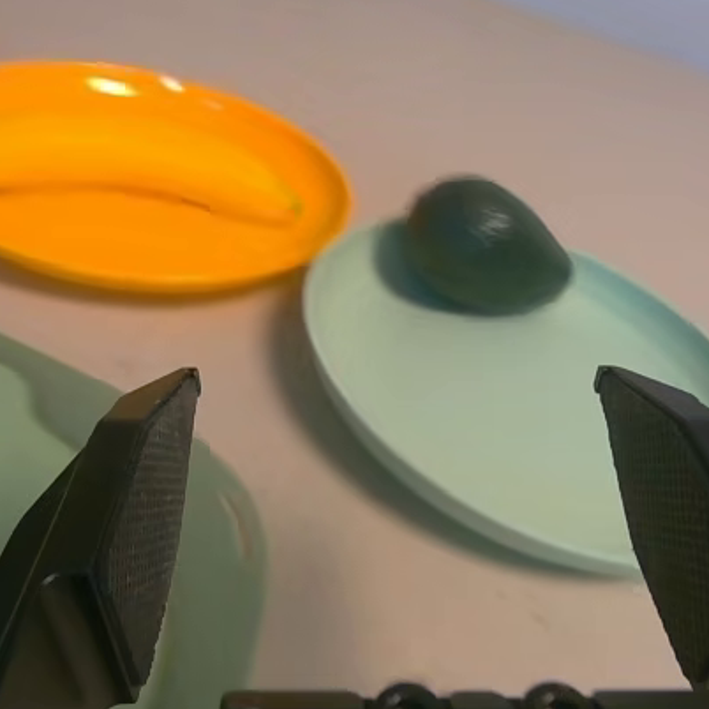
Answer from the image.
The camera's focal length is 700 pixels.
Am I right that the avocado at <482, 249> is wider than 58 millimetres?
yes

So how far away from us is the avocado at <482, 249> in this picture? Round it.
Its depth is about 0.30 metres.

